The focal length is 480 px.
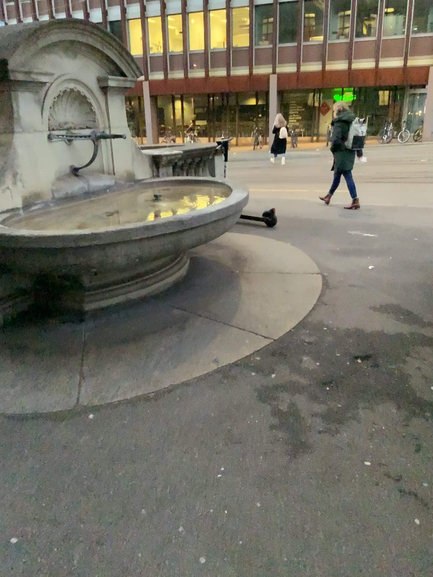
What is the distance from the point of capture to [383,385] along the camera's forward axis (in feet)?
8.87

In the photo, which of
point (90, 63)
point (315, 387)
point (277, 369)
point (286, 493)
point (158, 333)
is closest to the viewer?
point (286, 493)

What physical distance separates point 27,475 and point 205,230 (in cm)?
229

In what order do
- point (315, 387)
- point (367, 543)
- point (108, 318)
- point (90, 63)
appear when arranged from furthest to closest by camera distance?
point (90, 63) > point (108, 318) > point (315, 387) > point (367, 543)

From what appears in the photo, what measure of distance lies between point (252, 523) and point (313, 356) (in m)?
1.42

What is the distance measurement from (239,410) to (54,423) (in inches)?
37.1

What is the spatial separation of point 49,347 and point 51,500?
1.45m

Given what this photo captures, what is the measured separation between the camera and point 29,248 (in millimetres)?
3008

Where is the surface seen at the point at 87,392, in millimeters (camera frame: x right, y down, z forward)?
(-718, 619, 2701)

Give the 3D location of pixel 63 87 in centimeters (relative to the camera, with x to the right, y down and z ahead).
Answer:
(-128, -163, 403)

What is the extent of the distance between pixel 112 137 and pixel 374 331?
3.15 m

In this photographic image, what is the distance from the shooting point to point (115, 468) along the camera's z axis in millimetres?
2105

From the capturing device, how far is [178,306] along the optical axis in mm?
3879

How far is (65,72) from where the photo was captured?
4.00 metres

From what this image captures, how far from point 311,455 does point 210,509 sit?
0.55m

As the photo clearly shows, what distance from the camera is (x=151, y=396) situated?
8.69ft

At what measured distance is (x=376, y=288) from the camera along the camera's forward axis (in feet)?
13.8

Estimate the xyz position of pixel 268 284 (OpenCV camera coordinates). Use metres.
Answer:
(0.48, 0.02, 4.32)

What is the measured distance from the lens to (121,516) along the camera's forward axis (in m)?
1.85

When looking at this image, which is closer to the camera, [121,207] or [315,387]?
[315,387]

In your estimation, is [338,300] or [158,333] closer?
[158,333]

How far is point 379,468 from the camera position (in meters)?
2.06
